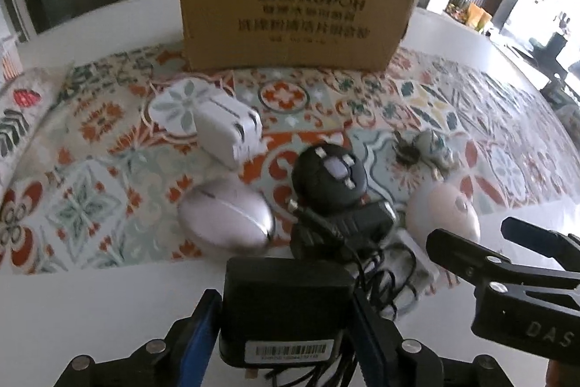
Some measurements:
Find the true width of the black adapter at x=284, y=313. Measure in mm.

50 mm wide.

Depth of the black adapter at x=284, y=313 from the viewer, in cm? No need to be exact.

That's 10 cm.

